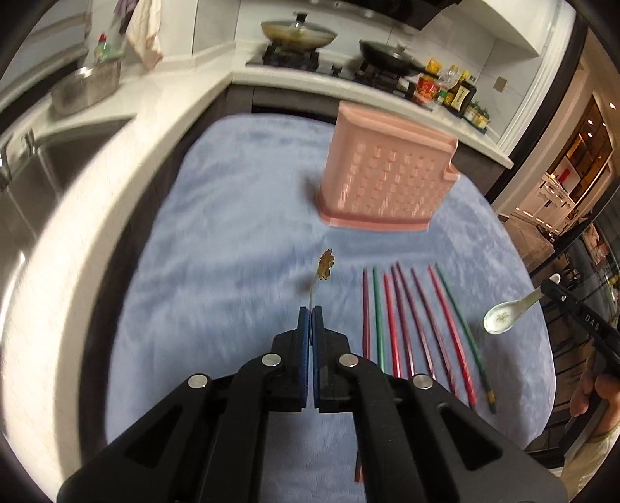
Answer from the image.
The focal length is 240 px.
Can you tell how far the point at (116,353) is from the camera?
A) 143.2cm
B) 69.8cm
C) 34.0cm
D) 16.6cm
D)
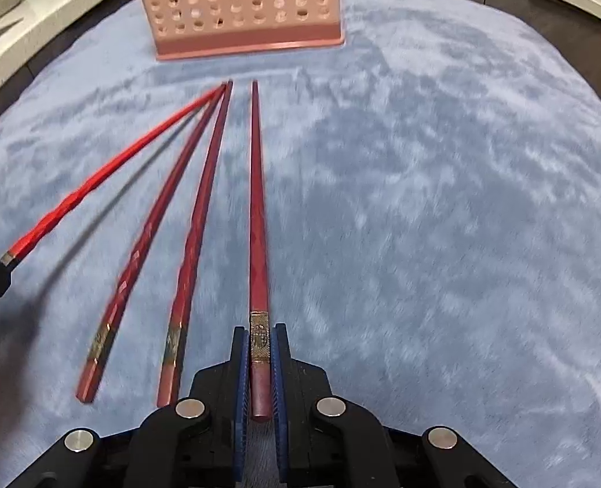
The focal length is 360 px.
Can you tell how far the point at (449,25) is from the camera?
A) 32.8cm
B) 58.8cm
A)
